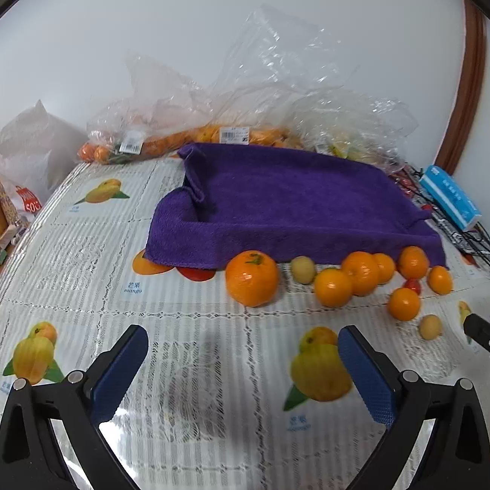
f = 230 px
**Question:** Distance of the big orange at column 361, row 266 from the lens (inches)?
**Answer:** ~7.5 inches

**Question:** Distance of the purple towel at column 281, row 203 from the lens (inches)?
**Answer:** ~11.3 inches

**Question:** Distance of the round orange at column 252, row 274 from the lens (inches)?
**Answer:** ~6.7 inches

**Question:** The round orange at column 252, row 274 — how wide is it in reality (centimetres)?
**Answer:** ~4.1 centimetres

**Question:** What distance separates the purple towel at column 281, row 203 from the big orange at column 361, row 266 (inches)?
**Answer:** ~5.4 inches

